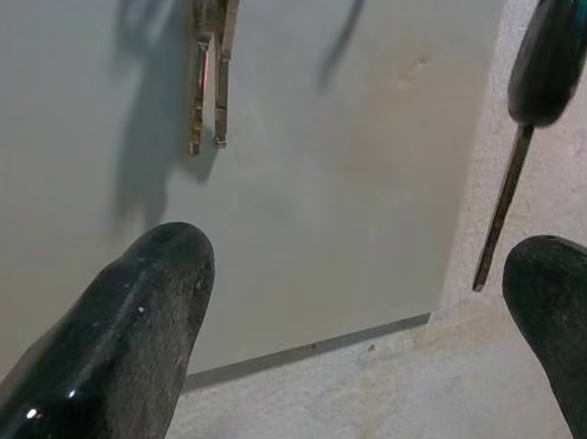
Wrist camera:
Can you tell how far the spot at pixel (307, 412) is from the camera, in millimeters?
224 millimeters.

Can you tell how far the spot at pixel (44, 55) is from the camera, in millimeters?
123 millimeters.

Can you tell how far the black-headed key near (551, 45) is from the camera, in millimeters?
96 millimeters.

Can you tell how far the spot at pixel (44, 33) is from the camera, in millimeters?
121 millimeters.

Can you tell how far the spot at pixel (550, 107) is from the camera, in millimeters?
102 millimeters.

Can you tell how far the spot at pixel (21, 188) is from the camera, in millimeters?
131 millimeters.

